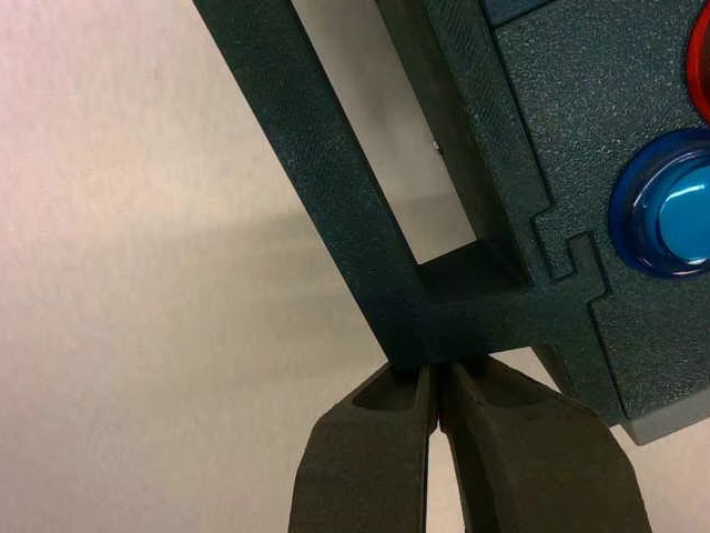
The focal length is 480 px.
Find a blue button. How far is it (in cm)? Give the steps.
Position in the image: (686, 193)
Edges: (684, 130), (684, 275)
Size in pixels = 275 - 130 = 145 px
Real size ≈ 3.1 cm
Distance from the camera = focal length * real size / size in pixels = 480 * 3.1 / 145 = 10.3 cm
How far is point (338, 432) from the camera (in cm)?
8.0
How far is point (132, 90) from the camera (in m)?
0.167
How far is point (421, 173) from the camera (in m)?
0.184
